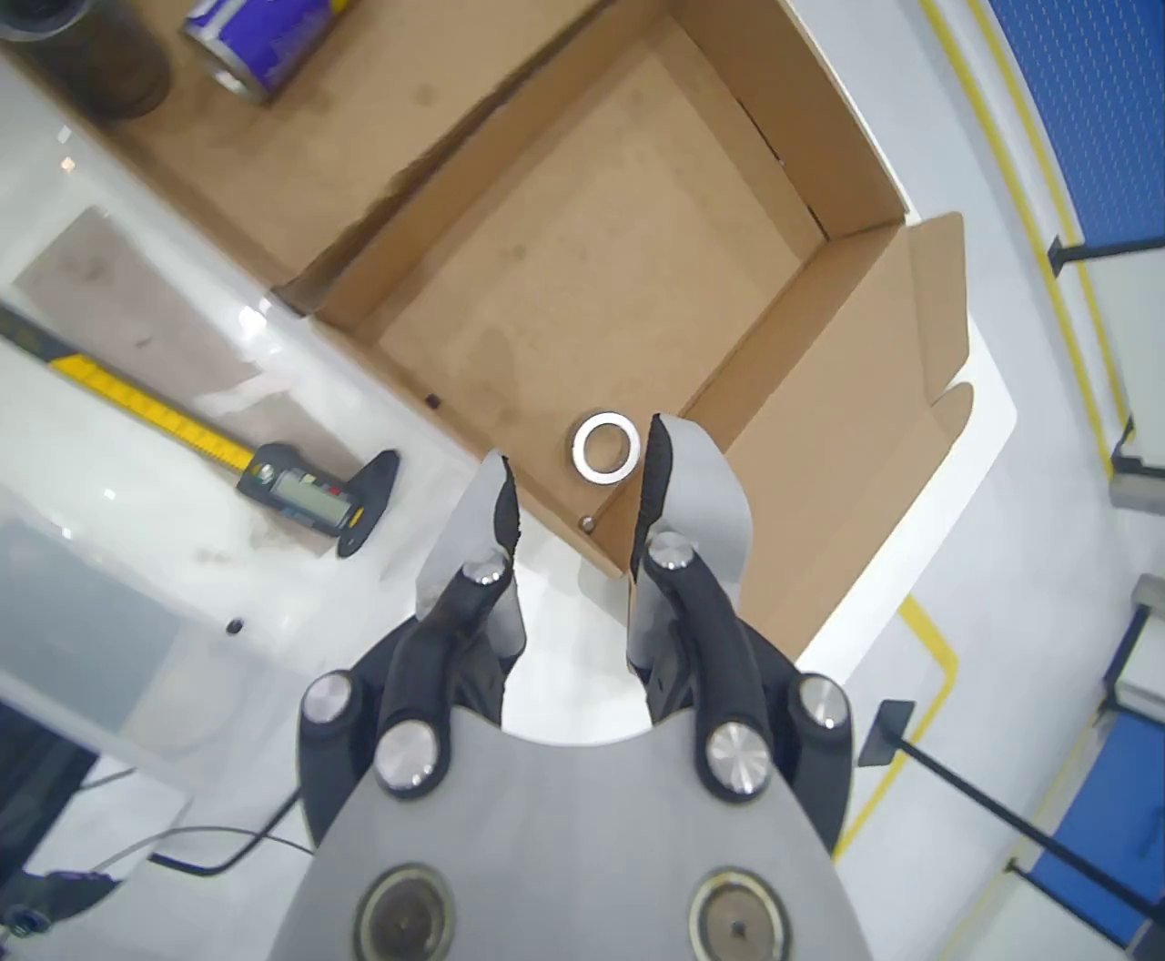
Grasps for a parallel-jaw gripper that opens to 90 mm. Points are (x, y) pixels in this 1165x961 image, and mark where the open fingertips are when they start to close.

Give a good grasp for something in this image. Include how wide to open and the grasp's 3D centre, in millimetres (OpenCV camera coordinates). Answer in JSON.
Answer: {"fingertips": [[570, 480], [630, 412]], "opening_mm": 64, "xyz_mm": [15, -11, 308]}

